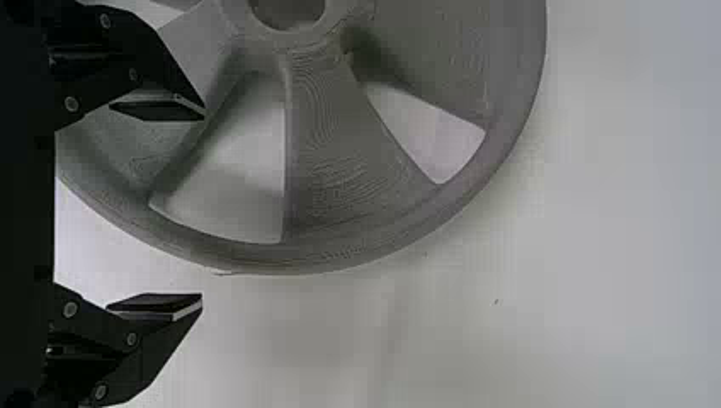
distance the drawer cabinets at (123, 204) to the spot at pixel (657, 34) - Not found.
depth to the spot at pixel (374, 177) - 21 cm.
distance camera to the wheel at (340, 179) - 21 cm.
